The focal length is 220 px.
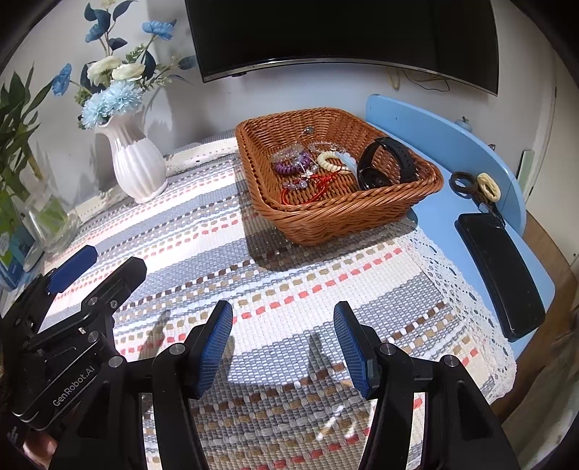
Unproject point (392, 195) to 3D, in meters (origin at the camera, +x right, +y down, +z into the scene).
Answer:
(0.085, -0.041, 0.160)

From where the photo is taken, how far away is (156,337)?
0.17 metres

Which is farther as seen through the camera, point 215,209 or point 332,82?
point 332,82

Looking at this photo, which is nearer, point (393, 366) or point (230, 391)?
point (393, 366)

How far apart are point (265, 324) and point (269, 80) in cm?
47.5

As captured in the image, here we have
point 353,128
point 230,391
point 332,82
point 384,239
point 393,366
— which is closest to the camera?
point 393,366

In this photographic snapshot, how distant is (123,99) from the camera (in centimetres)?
19.9

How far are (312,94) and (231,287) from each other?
466 millimetres

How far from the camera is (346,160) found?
25.5 cm

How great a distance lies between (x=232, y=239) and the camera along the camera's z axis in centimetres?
24.2

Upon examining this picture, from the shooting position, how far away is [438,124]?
27.0 cm

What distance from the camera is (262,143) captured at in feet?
1.18

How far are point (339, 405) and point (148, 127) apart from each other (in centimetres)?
56.6

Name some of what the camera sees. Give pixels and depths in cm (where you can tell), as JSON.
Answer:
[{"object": "red cord", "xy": [321, 187]}, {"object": "black watch", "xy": [385, 168], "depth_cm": 24.7}, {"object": "purple coil bracelet", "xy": [291, 165]}, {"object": "cream bead bracelet", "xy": [328, 163]}, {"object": "black phone", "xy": [501, 271]}, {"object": "brown wicker basket", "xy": [427, 188], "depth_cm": 16.3}]

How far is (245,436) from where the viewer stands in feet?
0.36

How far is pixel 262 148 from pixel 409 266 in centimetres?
30.2

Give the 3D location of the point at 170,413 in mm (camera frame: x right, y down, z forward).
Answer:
(-32, 47, 44)

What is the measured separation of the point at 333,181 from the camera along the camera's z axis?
10.06 inches
